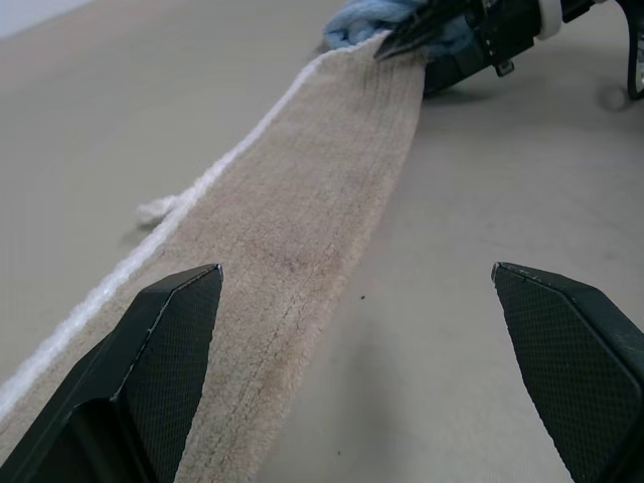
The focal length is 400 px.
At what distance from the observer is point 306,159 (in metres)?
0.245

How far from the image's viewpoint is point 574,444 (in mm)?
71

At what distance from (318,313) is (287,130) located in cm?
15.1

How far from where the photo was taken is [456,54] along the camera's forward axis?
27.0cm

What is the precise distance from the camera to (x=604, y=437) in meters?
0.063

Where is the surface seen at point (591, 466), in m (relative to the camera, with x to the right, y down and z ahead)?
(0.045, 0.037, 0.066)

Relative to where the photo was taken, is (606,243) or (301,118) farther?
(301,118)

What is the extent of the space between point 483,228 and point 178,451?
17.4cm

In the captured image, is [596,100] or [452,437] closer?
[452,437]

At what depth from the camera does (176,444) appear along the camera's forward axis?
72 mm

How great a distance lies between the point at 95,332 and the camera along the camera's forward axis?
17.3 centimetres

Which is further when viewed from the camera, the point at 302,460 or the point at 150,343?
the point at 302,460

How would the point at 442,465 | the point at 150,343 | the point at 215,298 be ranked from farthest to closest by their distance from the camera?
the point at 442,465
the point at 215,298
the point at 150,343

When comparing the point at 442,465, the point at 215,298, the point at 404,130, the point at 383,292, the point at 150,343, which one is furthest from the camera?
the point at 404,130

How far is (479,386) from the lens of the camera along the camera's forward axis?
147 millimetres

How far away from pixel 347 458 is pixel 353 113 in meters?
0.219

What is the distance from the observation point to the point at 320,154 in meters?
0.247

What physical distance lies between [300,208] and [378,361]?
0.301 ft

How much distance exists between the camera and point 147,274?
19.3 cm

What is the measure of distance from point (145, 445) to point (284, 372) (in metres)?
0.091

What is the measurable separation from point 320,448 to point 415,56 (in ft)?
0.888

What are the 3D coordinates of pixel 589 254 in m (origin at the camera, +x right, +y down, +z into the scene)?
(0.126, 0.004, 0.185)

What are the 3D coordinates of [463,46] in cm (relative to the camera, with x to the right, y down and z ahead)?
(9.7, -13.6, 26.9)
